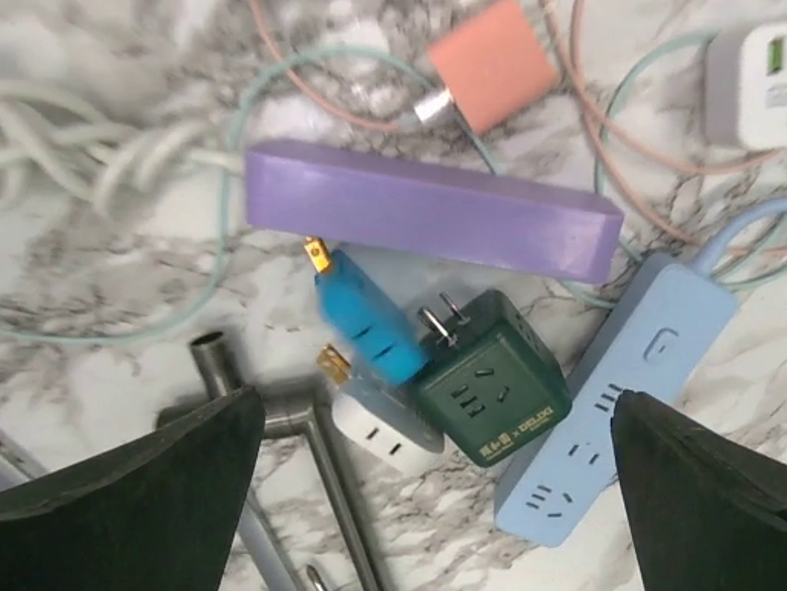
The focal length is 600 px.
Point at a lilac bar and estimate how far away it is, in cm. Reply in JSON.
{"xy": [525, 226], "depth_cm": 24.7}
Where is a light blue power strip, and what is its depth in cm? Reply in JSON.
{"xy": [671, 313], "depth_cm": 28.4}
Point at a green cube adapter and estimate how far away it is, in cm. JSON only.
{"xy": [490, 387], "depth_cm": 26.8}
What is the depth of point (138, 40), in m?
0.266
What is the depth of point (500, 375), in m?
0.266
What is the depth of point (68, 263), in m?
0.303
